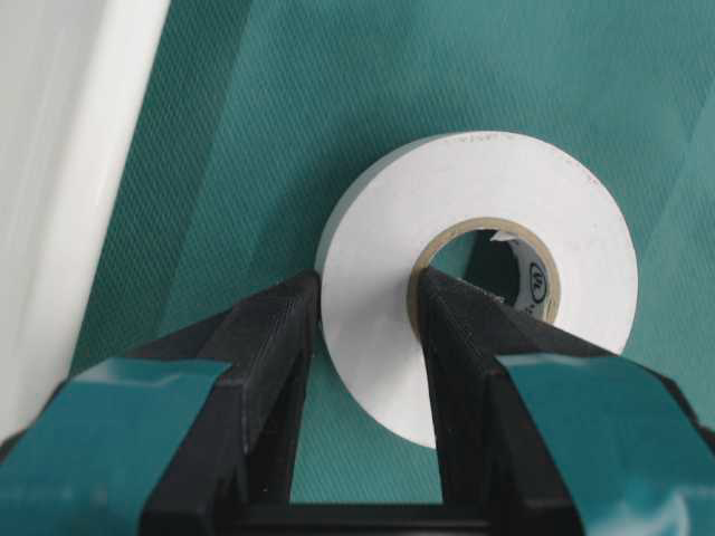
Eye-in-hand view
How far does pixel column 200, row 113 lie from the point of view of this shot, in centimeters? 16.2
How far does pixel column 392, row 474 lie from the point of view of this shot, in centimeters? 18.7
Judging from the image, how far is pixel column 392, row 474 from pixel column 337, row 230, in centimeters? 7.3
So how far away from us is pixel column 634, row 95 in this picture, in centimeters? 18.0
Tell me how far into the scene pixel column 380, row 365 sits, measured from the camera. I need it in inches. 6.2
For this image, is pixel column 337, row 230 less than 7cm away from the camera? no
